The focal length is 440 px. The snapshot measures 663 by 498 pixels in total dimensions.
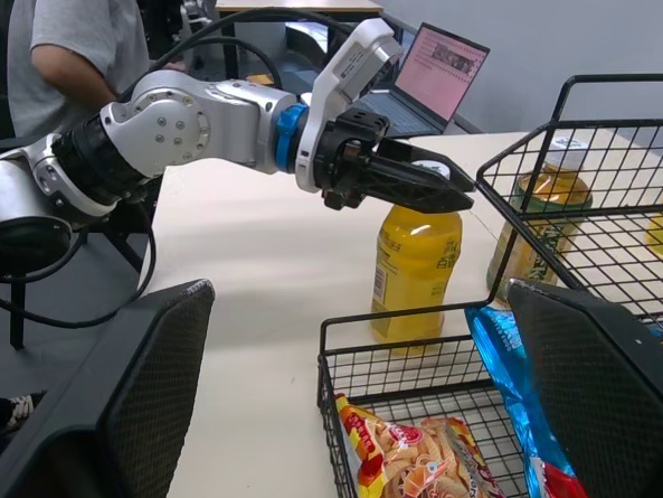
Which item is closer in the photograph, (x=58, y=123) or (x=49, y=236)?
(x=49, y=236)

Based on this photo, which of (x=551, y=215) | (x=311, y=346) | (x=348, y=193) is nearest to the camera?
(x=551, y=215)

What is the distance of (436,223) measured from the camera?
0.295 meters

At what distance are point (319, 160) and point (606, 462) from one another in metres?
0.242

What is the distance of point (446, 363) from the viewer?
13.89 inches

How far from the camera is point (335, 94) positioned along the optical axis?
27.6cm

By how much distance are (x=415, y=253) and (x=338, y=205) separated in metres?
0.063

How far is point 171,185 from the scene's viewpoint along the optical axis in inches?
22.95

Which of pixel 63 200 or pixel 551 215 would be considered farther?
pixel 63 200

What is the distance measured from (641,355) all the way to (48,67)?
3.391 ft

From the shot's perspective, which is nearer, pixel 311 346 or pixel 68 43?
pixel 311 346

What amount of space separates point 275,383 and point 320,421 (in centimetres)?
4.8

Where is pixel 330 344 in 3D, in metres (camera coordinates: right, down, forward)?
(-0.001, 0.081, 0.371)

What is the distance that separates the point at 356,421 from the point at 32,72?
1005 mm

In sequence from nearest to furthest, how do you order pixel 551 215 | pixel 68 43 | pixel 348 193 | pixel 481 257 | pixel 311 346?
1. pixel 551 215
2. pixel 348 193
3. pixel 311 346
4. pixel 481 257
5. pixel 68 43

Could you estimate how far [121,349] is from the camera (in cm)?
6.5

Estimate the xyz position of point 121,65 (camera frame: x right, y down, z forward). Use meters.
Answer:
(-0.456, -0.399, 0.942)

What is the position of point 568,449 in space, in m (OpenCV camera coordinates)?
(0.043, 0.037, 0.079)

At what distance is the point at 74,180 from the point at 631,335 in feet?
1.093

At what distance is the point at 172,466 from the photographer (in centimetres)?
7.6

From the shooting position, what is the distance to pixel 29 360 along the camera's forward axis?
3.785 feet

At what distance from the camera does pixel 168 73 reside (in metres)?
0.293

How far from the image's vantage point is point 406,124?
114.2 centimetres
